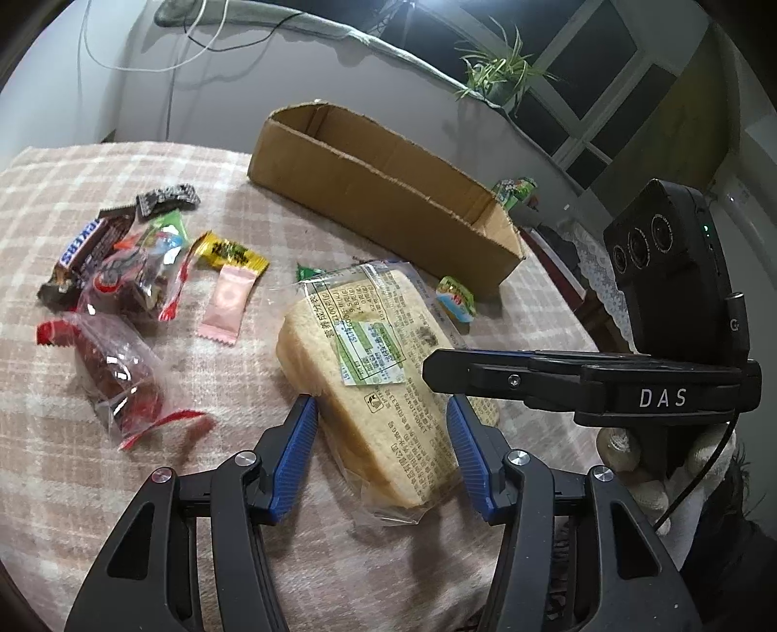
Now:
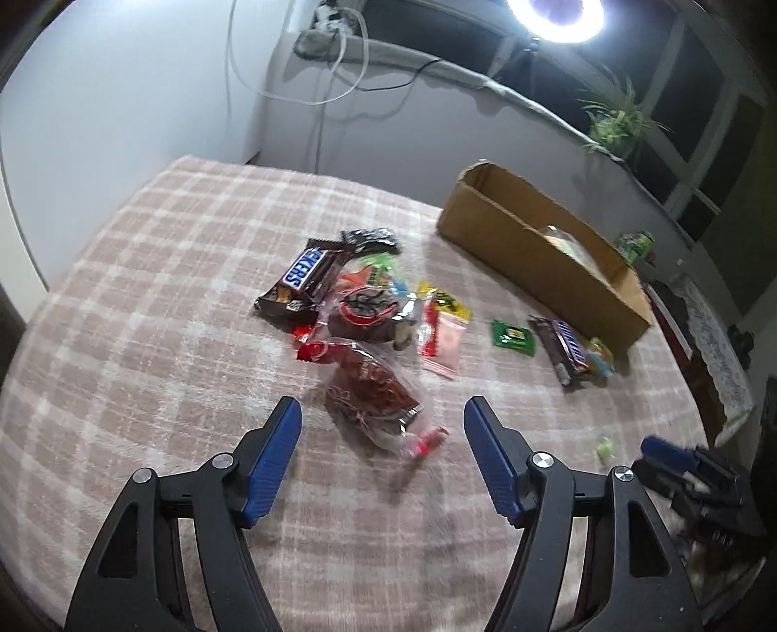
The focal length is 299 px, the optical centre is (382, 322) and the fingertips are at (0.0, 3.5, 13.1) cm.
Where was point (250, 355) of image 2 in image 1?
[31, 349]
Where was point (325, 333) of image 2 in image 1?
[86, 312]
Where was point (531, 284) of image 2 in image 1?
[362, 224]
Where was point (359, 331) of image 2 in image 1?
[114, 302]
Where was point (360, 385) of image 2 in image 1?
[89, 367]
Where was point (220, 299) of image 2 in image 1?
[16, 294]
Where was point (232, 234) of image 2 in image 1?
[40, 222]
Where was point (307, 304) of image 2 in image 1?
[74, 282]
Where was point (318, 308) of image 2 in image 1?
[83, 285]
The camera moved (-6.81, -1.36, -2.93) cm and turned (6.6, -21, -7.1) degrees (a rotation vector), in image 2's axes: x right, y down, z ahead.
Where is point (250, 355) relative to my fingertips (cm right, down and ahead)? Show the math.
In image 1: (31, 349)
Lens distortion: too large to triangulate
Estimated depth ~ 15.2 cm
Right of the camera ~ -7.2 cm
Down from the camera ~ 1.8 cm
From the fingertips = (right, down, depth) - fingertips = (-7.2, 1.8, 15.2) - (0.0, 3.5, 13.1) = (-7.2, -1.7, 2.1) cm
Between the fingers? no
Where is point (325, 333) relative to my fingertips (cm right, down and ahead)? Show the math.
In image 1: (86, 312)
Lens distortion: too large to triangulate
Estimated depth ~ 16.6 cm
Right of the camera = (x - centre x) * depth / focal length = (325 - 382) * 16.6 / 299 = -3.2 cm
Down from the camera = (y - centre y) * depth / focal length = (333 - 322) * 16.6 / 299 = 0.6 cm
From the fingertips = (right, down, depth) - fingertips = (-3.2, 0.6, 16.6) - (0.0, 3.5, 13.1) = (-3.2, -2.9, 3.5) cm
Between the fingers? no
